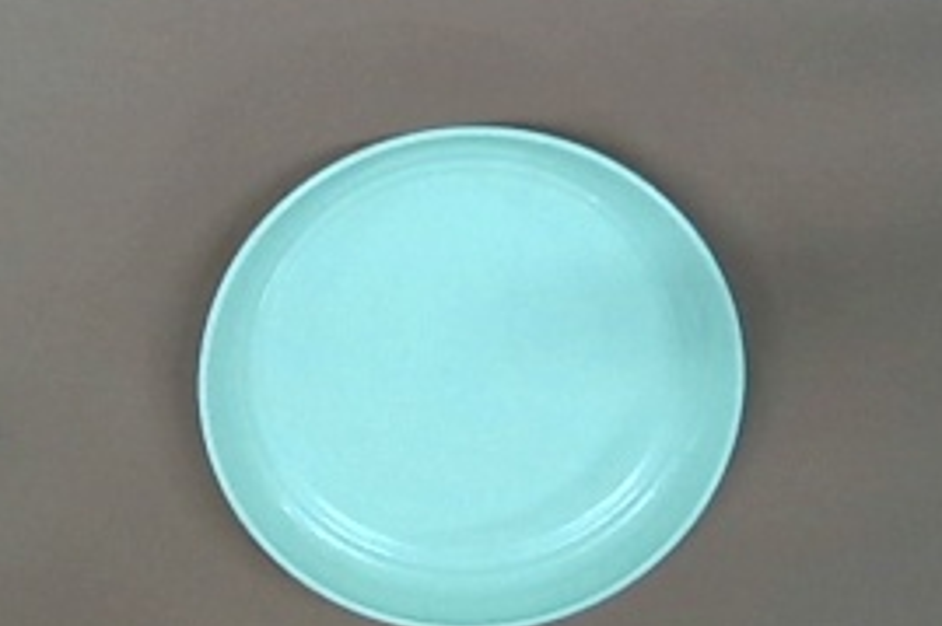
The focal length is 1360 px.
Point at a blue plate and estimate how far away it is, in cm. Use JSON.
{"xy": [474, 347], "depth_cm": 51.1}
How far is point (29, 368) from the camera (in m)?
0.514
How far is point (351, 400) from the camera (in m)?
0.515
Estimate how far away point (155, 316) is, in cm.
50.9
